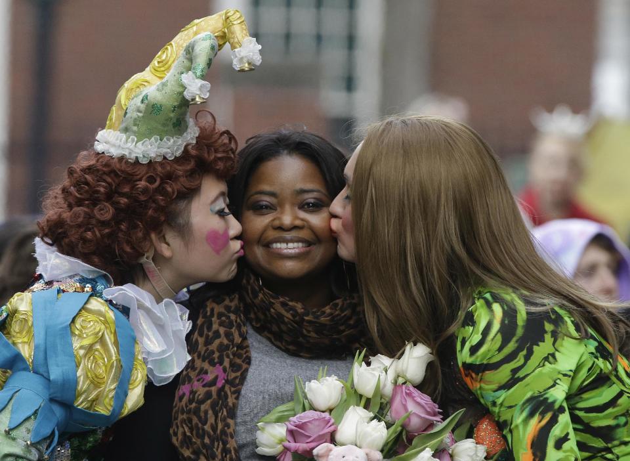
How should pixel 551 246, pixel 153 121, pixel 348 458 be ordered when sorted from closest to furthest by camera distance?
1. pixel 348 458
2. pixel 153 121
3. pixel 551 246

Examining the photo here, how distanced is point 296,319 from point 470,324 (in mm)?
1180

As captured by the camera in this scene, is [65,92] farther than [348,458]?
Yes

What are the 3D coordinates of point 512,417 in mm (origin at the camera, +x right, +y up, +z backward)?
(585, -556, -5770)

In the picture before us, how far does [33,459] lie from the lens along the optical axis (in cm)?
571

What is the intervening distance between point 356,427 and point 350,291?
1.73m

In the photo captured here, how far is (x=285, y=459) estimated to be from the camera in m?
6.10

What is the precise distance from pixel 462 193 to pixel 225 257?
3.47 feet

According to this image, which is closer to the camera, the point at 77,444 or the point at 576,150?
the point at 77,444

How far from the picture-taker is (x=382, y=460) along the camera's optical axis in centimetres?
592

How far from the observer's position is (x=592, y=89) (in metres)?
25.1

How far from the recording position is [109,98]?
78.2ft

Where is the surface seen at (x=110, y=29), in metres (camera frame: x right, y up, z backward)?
(-2.55, 2.50, -24.20)

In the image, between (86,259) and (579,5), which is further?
(579,5)

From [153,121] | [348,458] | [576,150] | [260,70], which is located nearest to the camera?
[348,458]

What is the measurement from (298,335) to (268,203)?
572 mm

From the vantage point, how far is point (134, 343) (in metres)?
6.37

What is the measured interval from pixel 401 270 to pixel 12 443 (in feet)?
5.19

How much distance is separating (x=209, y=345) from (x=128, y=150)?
747mm

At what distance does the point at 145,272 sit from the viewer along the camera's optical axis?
7.12 m

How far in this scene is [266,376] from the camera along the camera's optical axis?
274 inches

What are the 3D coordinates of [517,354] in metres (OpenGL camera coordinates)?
(0.60, -0.37, -5.80)

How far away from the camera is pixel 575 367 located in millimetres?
5871
